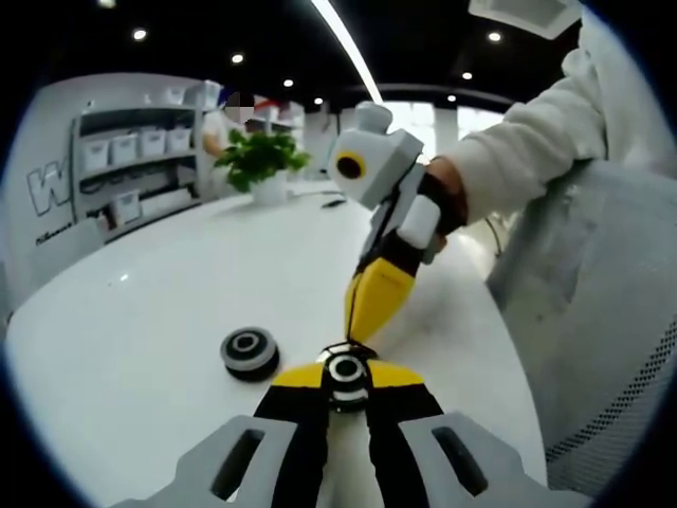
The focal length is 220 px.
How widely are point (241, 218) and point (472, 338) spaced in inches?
25.32

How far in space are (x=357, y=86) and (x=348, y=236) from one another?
511.2 centimetres

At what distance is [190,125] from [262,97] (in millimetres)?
2013

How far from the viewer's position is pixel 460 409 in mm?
104

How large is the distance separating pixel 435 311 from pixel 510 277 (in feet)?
0.388

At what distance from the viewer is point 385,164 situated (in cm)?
16.5

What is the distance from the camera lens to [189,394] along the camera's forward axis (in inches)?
4.36

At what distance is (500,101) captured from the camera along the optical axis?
3.018 meters

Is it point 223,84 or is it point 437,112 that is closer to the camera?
point 223,84

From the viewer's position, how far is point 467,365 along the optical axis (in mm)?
135

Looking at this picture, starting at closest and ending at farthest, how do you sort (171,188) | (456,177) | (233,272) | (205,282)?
(456,177) → (205,282) → (233,272) → (171,188)

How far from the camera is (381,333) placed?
6.99 inches

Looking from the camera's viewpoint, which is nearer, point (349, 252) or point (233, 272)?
point (233, 272)

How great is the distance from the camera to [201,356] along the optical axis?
14.7cm

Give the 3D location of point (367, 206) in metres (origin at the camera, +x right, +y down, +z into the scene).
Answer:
(0.023, -0.050, 0.207)

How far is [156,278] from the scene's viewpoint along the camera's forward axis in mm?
269

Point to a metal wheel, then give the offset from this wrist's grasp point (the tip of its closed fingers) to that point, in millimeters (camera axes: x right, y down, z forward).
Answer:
(347, 367), offset (-1, 4, 5)

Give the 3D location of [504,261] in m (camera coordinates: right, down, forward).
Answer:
(0.203, 0.002, 0.233)
